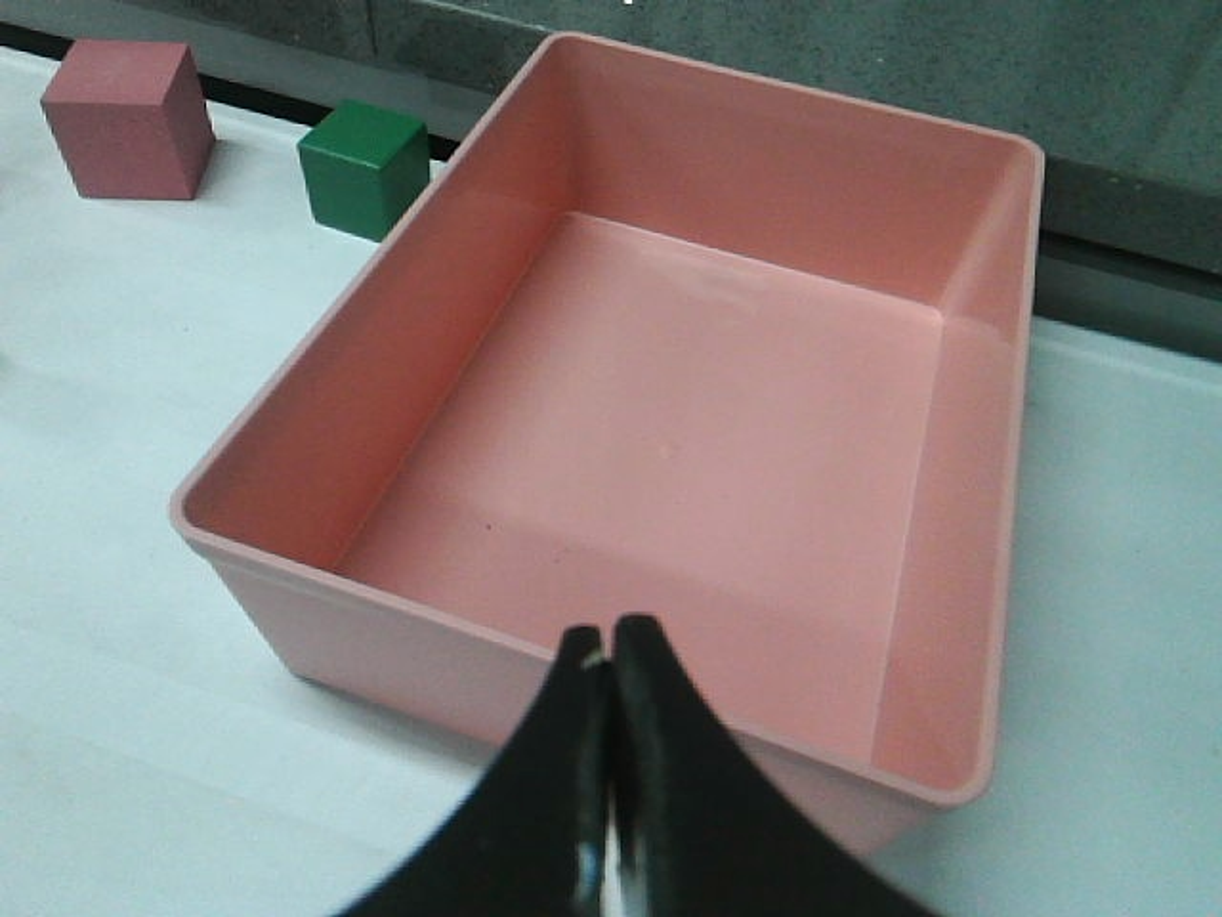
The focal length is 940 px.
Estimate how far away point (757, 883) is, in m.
0.06
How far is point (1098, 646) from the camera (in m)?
0.39
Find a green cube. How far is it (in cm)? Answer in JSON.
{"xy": [367, 151], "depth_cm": 48.3}
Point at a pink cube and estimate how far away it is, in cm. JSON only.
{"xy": [125, 113], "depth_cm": 48.1}
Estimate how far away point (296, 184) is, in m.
0.54
